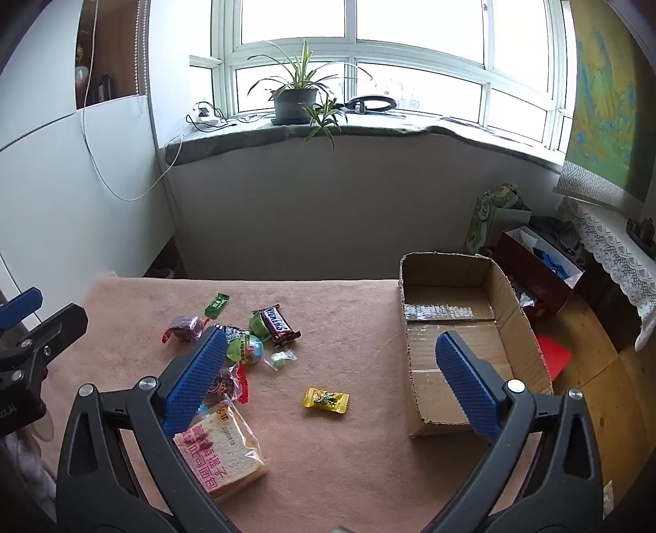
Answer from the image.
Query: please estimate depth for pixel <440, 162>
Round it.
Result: 71 centimeters.
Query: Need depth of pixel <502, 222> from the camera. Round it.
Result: 72 centimeters.
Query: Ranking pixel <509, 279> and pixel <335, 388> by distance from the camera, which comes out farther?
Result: Pixel <509, 279>.
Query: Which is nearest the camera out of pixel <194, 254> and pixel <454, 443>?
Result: Pixel <454, 443>.
